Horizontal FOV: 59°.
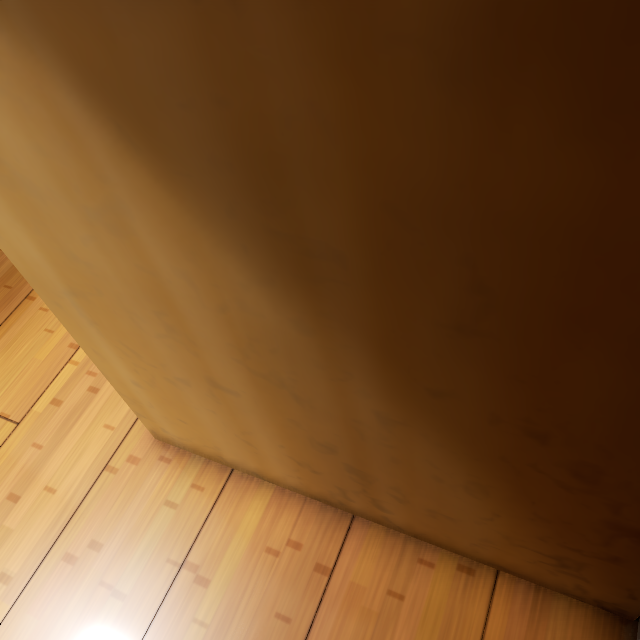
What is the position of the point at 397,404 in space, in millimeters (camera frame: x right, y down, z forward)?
(52, 57, 384)

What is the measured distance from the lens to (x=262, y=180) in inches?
10.51

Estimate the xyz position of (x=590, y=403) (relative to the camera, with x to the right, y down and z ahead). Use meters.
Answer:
(0.142, 0.044, 0.297)

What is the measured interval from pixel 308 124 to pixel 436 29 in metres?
0.07

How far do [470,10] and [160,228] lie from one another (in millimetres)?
218

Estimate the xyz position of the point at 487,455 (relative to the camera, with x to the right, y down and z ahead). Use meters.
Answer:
(0.115, 0.093, 0.388)

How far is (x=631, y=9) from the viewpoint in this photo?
0.508 feet

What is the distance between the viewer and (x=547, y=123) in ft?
0.62

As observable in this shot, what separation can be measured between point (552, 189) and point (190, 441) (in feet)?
1.78

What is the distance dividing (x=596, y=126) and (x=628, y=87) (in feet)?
0.05

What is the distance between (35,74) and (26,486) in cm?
57.9

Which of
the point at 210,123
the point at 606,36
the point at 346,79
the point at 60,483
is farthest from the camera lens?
the point at 60,483

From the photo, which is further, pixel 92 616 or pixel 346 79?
pixel 92 616

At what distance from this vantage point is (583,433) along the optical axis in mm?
321

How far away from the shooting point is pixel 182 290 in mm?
383

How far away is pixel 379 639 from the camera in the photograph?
544mm

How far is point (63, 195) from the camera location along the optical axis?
35.0cm

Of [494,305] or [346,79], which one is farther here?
[494,305]

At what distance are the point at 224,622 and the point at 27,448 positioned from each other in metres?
0.35

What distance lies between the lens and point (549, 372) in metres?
0.29

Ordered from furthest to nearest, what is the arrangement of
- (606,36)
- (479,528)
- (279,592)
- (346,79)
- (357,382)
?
(279,592) > (479,528) > (357,382) > (346,79) > (606,36)

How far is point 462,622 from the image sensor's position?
0.54 m
